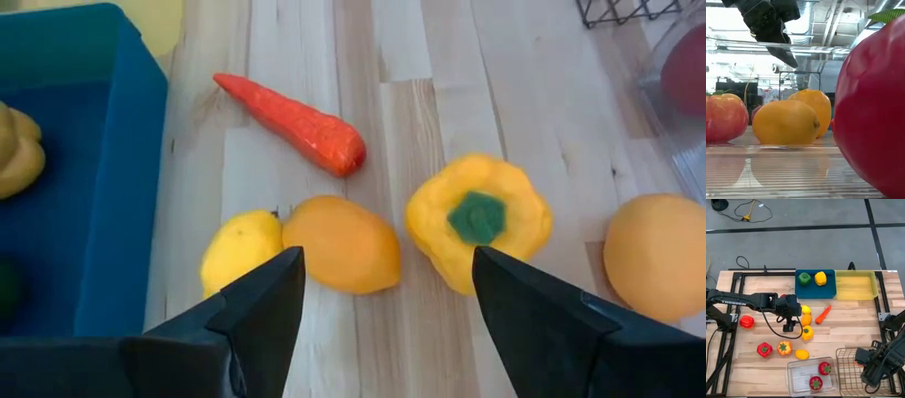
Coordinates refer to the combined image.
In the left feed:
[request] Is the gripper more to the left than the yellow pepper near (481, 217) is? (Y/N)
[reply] Y.
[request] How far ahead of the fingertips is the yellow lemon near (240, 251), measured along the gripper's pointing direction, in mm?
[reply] 100 millimetres.
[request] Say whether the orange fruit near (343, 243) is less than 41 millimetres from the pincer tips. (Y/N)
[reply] N.
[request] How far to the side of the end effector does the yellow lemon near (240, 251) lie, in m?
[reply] Left by 0.082 metres.
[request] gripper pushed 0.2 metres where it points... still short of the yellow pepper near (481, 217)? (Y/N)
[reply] N.
